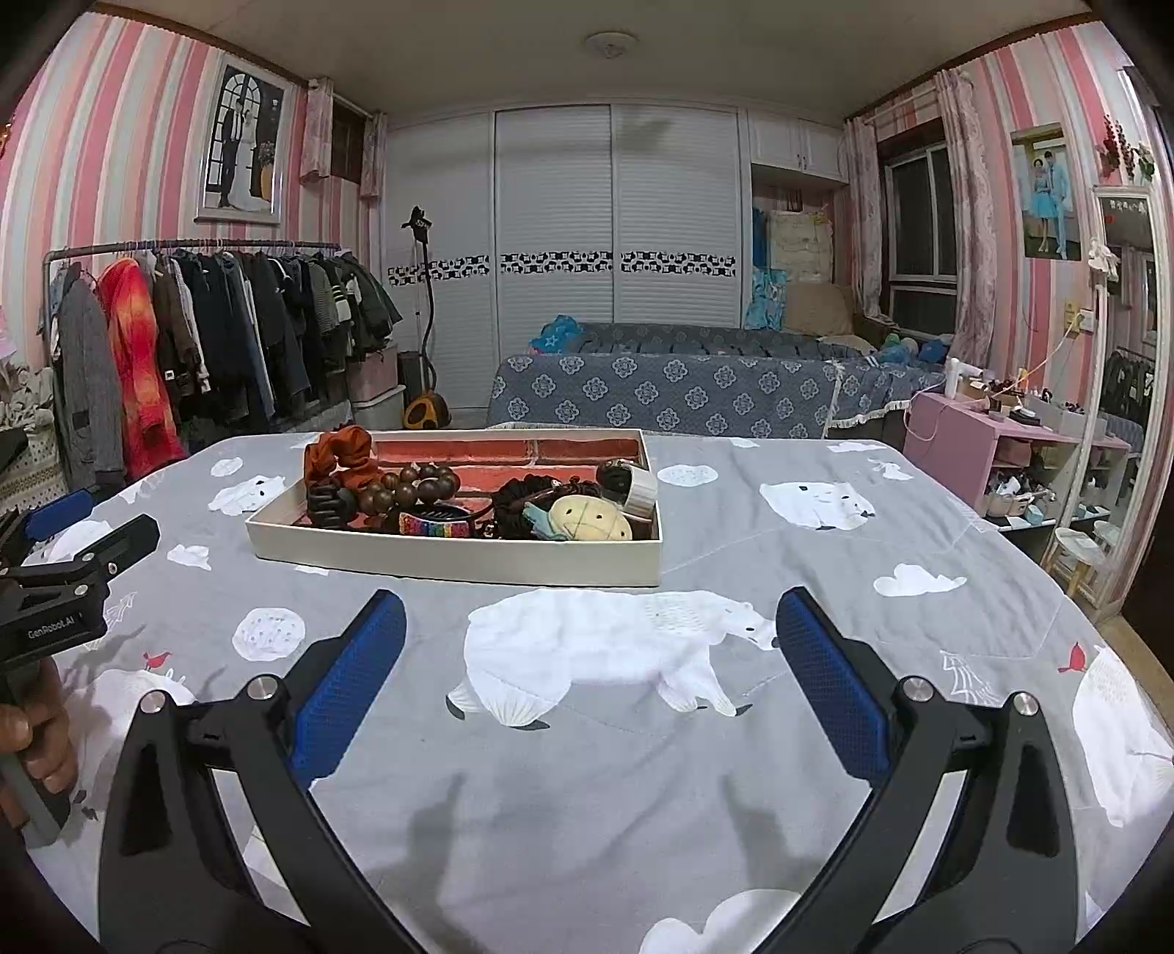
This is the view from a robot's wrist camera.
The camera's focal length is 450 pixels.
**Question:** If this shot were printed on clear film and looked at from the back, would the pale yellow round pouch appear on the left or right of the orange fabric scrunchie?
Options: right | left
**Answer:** left

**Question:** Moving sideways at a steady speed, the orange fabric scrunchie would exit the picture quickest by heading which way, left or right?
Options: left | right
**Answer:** left

